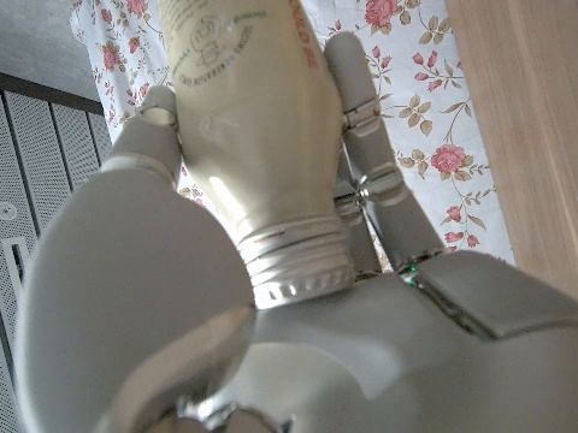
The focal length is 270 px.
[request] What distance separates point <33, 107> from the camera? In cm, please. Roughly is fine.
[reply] 116
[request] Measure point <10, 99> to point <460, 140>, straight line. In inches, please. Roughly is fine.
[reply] 67
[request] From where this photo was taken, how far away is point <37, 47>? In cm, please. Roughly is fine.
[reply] 103
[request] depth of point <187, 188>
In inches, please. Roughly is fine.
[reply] 26
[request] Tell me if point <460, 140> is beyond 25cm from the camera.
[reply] Yes.
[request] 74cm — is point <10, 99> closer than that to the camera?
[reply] No.
